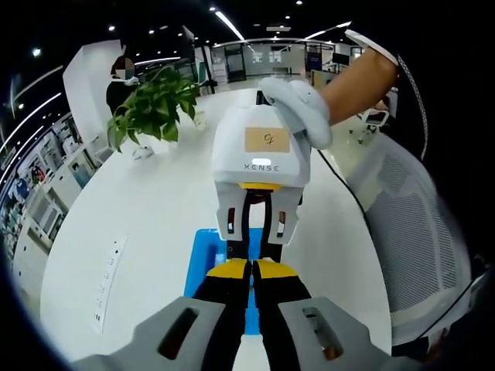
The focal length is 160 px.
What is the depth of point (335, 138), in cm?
200.7
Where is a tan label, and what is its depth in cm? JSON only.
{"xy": [261, 139], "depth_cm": 9.0}
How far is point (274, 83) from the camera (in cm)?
9.1
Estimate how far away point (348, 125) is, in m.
2.295
